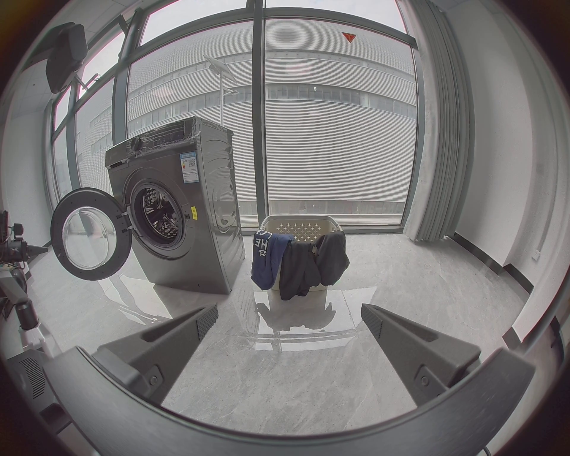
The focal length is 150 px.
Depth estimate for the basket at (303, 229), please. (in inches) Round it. Somewhere near 36in.
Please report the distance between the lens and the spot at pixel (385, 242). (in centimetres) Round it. Estimated at 126cm.
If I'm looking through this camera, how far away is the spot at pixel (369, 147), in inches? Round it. Close to 46in.
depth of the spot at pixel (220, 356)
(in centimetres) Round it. Somewhere near 48cm.
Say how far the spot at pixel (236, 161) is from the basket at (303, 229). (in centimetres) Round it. They're about 81cm apart.
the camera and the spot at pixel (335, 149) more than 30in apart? Yes
